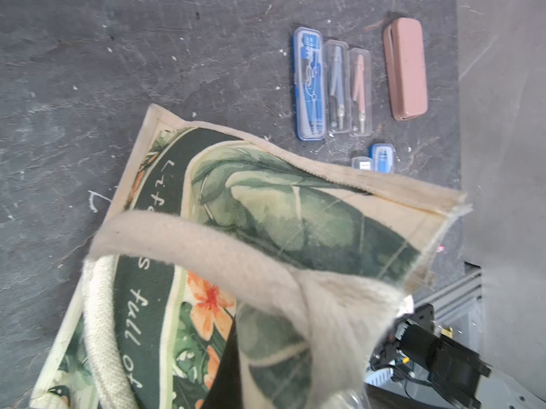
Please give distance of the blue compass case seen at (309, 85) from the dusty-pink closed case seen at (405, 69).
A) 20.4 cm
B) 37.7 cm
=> A) 20.4 cm
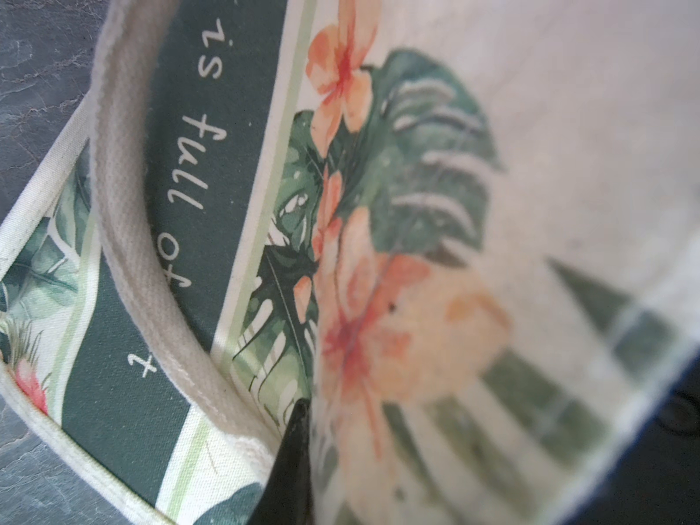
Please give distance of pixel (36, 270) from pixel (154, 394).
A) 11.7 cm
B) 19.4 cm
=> A) 11.7 cm
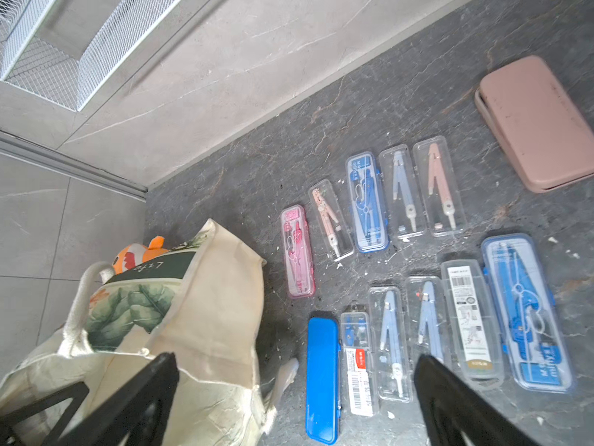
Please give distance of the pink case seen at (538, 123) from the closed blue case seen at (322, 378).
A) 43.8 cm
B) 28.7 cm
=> A) 43.8 cm
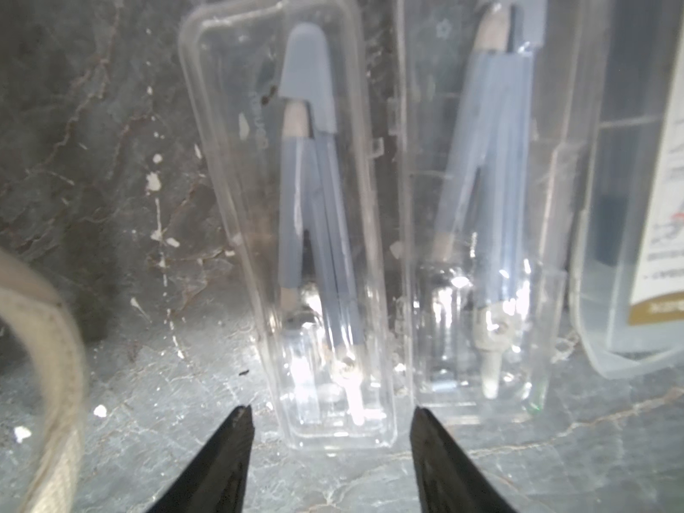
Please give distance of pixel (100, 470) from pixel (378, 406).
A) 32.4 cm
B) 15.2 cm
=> B) 15.2 cm
